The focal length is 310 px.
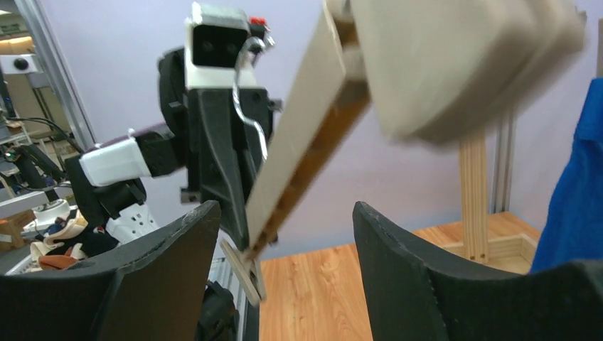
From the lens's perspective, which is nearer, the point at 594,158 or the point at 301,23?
the point at 594,158

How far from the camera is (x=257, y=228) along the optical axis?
175 millimetres

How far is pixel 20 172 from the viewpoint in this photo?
44.15 inches

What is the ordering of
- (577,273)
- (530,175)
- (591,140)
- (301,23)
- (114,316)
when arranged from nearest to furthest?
(577,273), (114,316), (591,140), (301,23), (530,175)

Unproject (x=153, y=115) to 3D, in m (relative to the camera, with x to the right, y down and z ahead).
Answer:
(-0.339, -0.125, 0.712)

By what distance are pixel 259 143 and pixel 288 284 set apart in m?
0.574

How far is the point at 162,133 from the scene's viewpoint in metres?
0.339

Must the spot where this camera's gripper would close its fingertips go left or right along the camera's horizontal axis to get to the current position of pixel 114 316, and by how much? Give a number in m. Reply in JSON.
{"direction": "left", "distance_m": 0.033}

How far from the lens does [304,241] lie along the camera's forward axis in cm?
85.9

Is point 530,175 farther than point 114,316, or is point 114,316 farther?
point 530,175

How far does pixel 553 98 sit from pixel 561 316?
81.9 cm

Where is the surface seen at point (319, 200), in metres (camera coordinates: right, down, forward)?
(0.056, 0.086, 0.822)

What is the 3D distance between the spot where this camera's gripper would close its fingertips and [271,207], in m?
0.007

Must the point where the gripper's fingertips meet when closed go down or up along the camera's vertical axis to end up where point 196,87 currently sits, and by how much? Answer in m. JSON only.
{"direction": "up", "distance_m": 0.082}

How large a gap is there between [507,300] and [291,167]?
8.7cm

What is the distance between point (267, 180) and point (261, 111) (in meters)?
0.103

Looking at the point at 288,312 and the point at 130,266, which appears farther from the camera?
the point at 288,312

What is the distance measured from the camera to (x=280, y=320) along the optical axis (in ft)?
2.056

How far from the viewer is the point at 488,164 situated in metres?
0.835

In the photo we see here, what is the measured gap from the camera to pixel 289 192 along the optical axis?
0.136 metres

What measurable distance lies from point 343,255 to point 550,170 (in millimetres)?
518

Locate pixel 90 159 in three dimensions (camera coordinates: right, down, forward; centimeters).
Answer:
(-31.0, -1.4, 45.1)

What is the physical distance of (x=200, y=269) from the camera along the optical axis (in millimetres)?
119

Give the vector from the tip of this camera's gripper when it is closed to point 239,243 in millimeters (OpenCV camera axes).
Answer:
(-31, 27, 40)

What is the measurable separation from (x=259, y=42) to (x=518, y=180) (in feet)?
2.748

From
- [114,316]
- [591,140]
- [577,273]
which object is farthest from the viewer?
[591,140]

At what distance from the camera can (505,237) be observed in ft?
2.205
